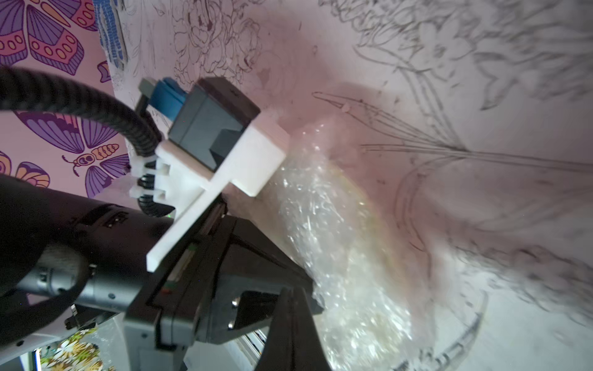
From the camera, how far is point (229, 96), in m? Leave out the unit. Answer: 0.085
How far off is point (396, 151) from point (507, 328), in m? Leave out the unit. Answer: 0.089
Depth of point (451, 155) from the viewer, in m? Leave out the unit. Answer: 0.092
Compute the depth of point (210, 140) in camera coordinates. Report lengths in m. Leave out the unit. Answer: 0.087
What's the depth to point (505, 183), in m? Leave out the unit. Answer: 0.083
